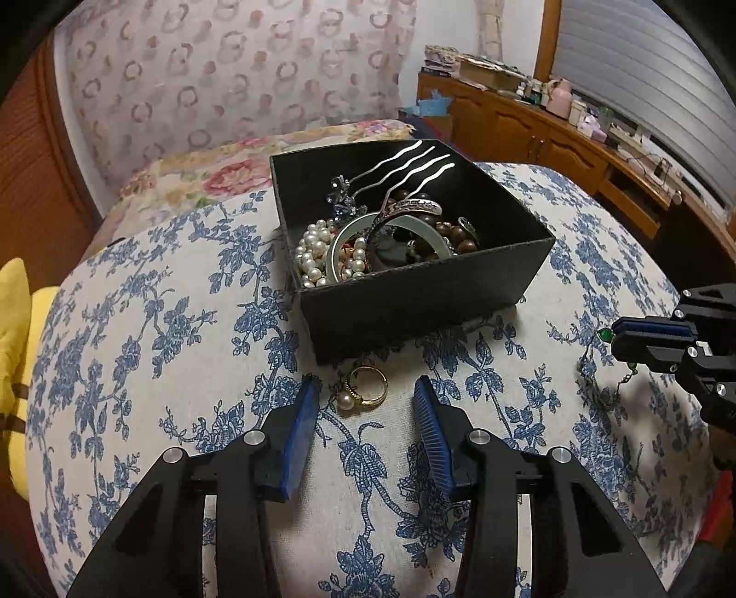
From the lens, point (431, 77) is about 147 centimetres away.
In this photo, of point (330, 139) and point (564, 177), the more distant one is point (330, 139).
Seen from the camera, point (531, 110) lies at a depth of 98 centimetres.
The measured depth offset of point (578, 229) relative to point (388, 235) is 5 centimetres.
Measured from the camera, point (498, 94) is 111 centimetres away.
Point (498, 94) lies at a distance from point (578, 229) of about 152 centimetres.
